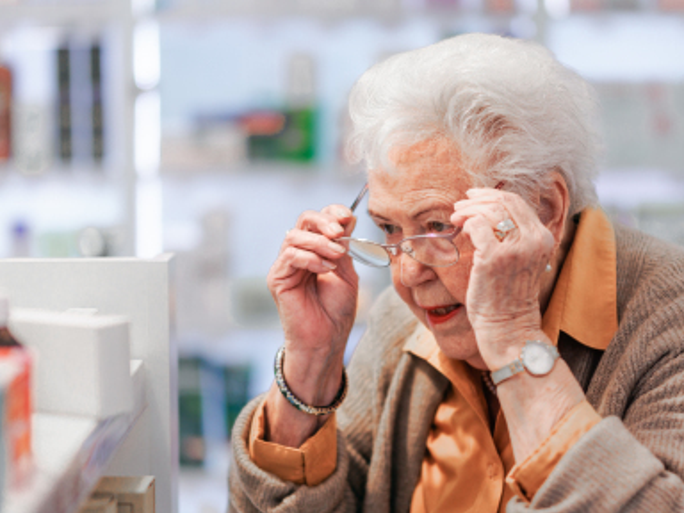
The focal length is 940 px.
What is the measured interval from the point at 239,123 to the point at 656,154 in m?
1.19

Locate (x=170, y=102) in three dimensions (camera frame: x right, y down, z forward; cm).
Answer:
(-54, -49, 300)

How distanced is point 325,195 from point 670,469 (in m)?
1.90

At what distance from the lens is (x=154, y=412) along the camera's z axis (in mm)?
1177

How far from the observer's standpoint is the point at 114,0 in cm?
267

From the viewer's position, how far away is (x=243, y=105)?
277 centimetres

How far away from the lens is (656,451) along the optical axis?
1066 mm

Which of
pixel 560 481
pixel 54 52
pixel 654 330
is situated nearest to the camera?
pixel 560 481

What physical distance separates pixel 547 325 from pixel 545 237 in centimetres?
19

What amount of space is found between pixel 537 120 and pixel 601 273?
0.23 meters

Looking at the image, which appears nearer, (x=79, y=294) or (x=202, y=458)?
(x=79, y=294)

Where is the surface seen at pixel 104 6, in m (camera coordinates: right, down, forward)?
(-0.66, -0.69, 2.64)

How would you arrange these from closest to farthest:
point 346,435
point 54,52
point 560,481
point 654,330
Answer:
point 560,481 < point 654,330 < point 346,435 < point 54,52

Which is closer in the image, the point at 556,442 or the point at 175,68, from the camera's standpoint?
the point at 556,442

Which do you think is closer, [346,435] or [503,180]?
[503,180]

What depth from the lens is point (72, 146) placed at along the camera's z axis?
8.79 feet

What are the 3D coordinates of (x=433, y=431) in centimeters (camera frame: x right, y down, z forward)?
(14, 26, 140)

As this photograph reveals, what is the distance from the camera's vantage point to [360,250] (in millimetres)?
1285

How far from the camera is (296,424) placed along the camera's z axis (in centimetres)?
132

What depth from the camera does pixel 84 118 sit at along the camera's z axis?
268 cm

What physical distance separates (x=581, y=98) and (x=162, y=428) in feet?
2.32

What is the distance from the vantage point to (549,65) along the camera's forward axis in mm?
1257

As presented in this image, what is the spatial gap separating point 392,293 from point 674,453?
24.0 inches
